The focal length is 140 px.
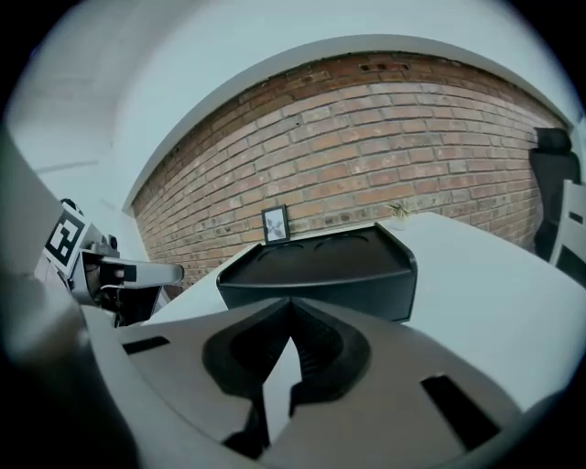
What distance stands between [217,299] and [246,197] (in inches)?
17.84

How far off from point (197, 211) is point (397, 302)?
0.912 meters

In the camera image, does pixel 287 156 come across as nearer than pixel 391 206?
No

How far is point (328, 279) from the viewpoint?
0.133 meters

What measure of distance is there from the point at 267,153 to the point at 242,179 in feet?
0.534

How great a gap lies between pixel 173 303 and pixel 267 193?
498 mm

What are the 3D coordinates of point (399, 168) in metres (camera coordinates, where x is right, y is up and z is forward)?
(0.380, 0.231, 0.402)

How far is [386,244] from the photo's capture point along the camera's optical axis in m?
0.157

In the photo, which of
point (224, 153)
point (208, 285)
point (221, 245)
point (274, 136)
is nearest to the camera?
point (208, 285)

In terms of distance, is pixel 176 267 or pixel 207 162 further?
pixel 207 162

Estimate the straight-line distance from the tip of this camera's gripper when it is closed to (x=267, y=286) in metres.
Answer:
0.052

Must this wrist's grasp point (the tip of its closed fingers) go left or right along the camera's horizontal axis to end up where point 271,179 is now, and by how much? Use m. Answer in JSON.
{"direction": "left", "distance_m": 0.087}

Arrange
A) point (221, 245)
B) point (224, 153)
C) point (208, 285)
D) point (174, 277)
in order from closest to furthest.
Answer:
point (174, 277), point (208, 285), point (224, 153), point (221, 245)

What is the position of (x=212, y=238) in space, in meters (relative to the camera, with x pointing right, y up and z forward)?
(-0.465, -0.038, 0.722)

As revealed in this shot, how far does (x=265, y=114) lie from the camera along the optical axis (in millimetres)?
465

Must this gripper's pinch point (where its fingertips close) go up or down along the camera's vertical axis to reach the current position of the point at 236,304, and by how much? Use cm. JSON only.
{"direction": "down", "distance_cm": 4.8}

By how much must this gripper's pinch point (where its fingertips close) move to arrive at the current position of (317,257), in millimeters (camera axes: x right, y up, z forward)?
(38, 18, 77)

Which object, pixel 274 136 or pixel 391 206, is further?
pixel 274 136

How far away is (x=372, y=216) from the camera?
18.82 inches

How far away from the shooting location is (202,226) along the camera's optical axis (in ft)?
2.367

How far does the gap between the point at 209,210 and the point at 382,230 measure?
777 mm

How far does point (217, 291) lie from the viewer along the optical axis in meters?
0.292

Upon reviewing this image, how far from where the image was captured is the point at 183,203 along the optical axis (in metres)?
0.724

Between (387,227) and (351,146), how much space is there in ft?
1.019

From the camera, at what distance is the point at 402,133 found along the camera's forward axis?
36.0 cm

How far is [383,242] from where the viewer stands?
0.167 meters

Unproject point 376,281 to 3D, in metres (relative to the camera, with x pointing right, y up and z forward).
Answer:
(0.076, -0.046, 0.113)
